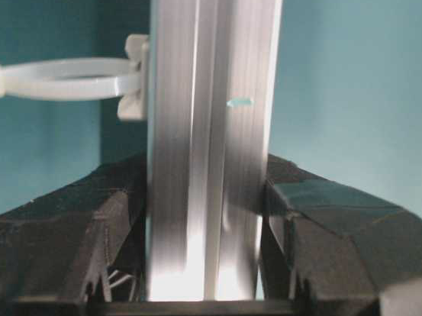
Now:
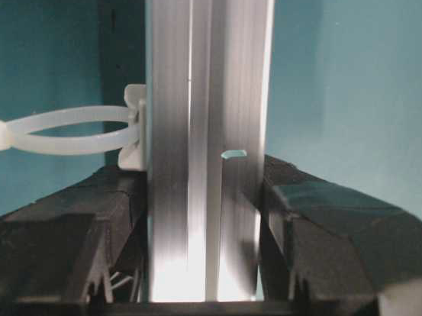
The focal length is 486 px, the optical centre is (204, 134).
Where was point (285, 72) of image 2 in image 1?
[284, 41]
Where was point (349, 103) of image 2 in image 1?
[346, 75]
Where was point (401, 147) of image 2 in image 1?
[394, 122]
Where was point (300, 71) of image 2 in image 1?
[299, 41]
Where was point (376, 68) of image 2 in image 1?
[373, 41]
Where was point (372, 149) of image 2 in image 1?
[366, 123]
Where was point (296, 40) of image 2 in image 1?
[296, 10]
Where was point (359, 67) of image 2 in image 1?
[356, 39]
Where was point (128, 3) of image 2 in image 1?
out of view
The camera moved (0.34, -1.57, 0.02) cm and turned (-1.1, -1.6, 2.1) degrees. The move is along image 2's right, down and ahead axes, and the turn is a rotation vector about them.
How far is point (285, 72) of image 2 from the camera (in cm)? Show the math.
Same point in image 1: (284, 41)
Lens distortion: small
With the camera's turn undone = (284, 41) rotated by (1.1, 1.6, -2.1) degrees = (295, 28)
Parallax in y = 28 - 72 = -44 px
Pixels from centre = 28 - 134 = -106 px
Depth = (focal length * move down - pixels from centre * move ahead) / parallax = (486 * (-1.57) - (-106) * 0.02) / (-44) = (-763.02 - (-2.12)) / (-44) = -760.9 / (-44) = 17.3 cm
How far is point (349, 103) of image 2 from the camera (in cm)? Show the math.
Same point in image 1: (346, 75)
Lens distortion: small
With the camera's turn undone = (346, 75) rotated by (1.1, 1.6, -2.1) degrees = (359, 59)
Parallax in y = 59 - 103 = -44 px
Pixels from centre = 59 - 134 = -75 px
Depth = (focal length * move down - pixels from centre * move ahead) / parallax = (486 * (-1.57) - (-75) * 0.02) / (-44) = (-763.02 - (-1.5)) / (-44) = -761.52 / (-44) = 17.3 cm
